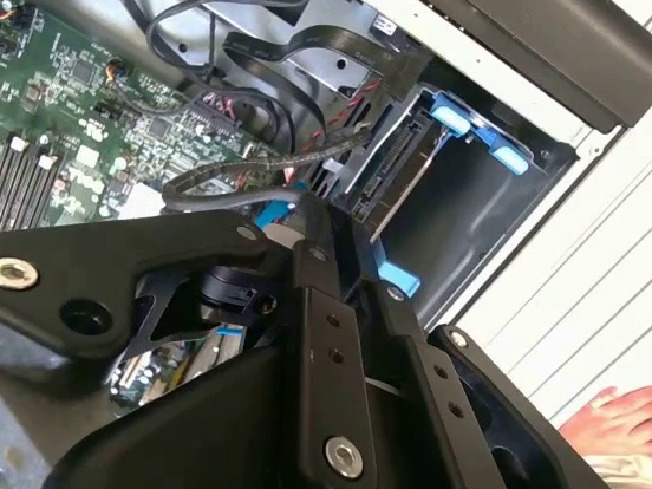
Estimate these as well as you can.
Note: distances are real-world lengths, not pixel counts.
Straight-line distance, pixel (x=651, y=0) to pixel (x=121, y=266): 0.375 metres.
The distance separating pixel (x=351, y=230) and pixel (x=481, y=248) is roughly 0.100 metres.
The distance between the camera and pixel (x=481, y=248) comes out to 0.225 metres.
From the camera's viewpoint, the farther of pixel (x=536, y=147) and pixel (x=351, y=230) is pixel (x=536, y=147).
Pixel (x=121, y=266) sits 0.081 metres from the camera.
The straight-line distance between pixel (x=139, y=236) and pixel (x=383, y=53) is 0.095 metres.
Between pixel (x=139, y=236) and pixel (x=651, y=0), the one more in the foreground is pixel (x=139, y=236).
